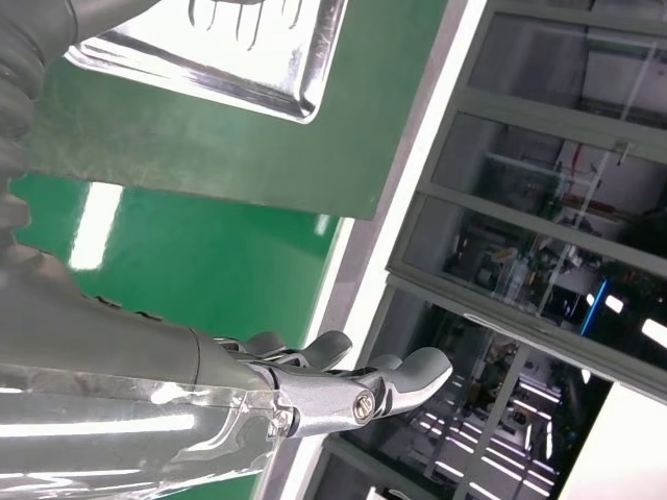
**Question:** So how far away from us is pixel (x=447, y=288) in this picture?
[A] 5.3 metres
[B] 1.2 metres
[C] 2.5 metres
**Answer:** [C] 2.5 metres

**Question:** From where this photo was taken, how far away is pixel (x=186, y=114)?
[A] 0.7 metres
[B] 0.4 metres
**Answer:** [B] 0.4 metres

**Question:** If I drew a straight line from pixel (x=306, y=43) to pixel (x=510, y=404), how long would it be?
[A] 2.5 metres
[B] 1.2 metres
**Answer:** [A] 2.5 metres

